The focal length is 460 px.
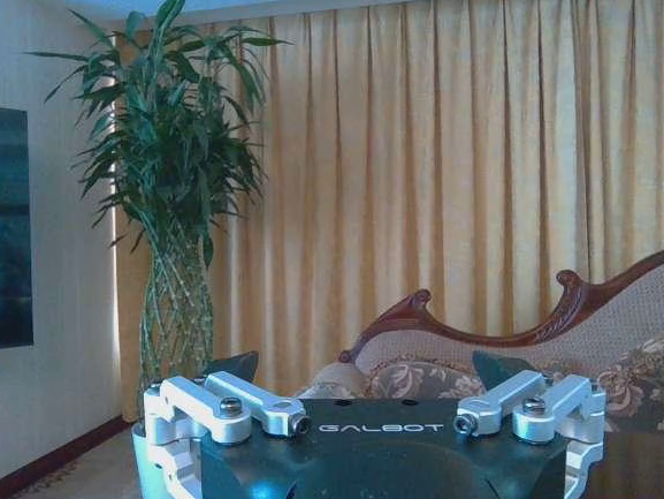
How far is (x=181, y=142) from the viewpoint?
1.821 meters

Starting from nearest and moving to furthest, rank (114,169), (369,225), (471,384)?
(471,384)
(114,169)
(369,225)

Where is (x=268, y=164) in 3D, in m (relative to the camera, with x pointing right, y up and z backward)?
(-0.349, 0.471, -2.523)

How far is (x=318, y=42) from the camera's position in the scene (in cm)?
247.3

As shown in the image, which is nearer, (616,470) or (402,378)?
(616,470)

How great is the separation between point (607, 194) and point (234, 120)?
195.4 cm

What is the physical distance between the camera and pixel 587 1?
220.2 cm

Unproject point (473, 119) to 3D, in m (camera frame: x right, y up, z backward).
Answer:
(0.723, 0.665, -2.300)

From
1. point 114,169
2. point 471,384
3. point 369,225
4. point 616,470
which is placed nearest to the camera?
point 616,470

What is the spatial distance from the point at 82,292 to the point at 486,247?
7.054 ft

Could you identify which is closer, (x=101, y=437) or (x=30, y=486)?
(x=30, y=486)

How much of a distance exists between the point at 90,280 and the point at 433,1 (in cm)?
236.5

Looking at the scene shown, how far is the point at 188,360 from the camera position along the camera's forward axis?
2.064 metres

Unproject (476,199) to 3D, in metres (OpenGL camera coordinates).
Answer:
(0.739, 0.252, -2.295)

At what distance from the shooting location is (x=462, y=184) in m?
2.307

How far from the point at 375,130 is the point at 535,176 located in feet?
2.766

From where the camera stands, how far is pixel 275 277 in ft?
8.244

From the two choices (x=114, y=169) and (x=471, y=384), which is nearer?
(x=471, y=384)

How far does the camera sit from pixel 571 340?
168.7 centimetres

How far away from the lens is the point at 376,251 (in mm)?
2418

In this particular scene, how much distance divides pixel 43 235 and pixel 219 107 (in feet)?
3.571

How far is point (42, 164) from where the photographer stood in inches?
87.35

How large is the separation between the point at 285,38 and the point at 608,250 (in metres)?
1.998
